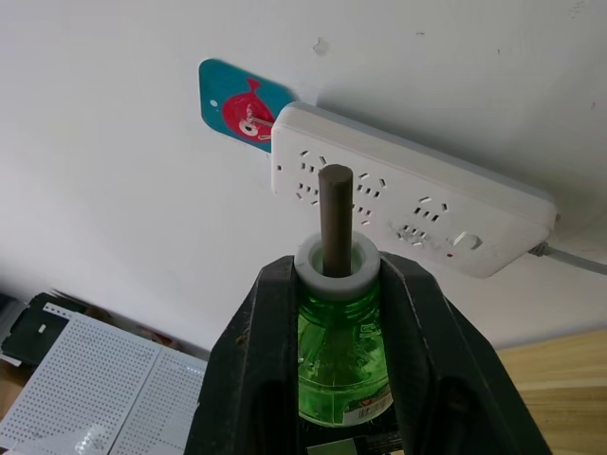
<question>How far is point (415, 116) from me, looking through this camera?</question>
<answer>0.223 metres</answer>
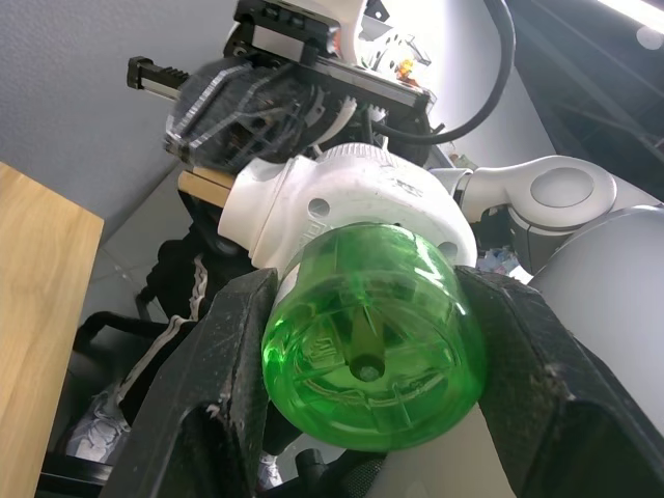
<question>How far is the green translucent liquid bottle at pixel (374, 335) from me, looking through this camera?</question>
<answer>0.075 metres</answer>
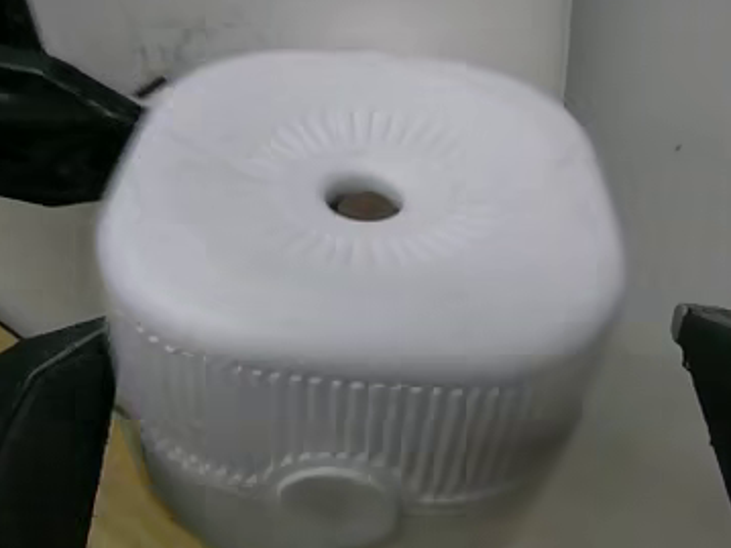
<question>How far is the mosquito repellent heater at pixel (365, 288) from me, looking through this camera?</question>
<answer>0.076 metres</answer>
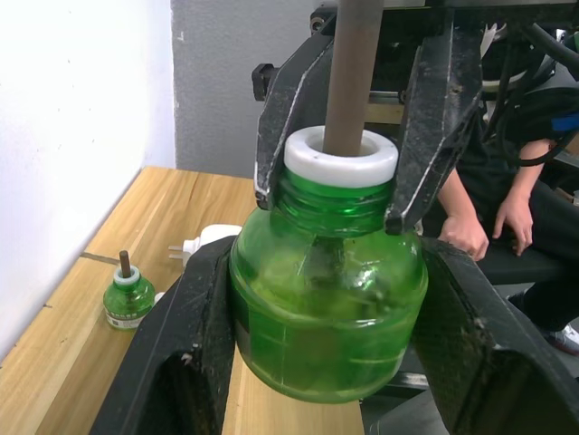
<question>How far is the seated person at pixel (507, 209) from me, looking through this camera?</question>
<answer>0.869 metres</answer>
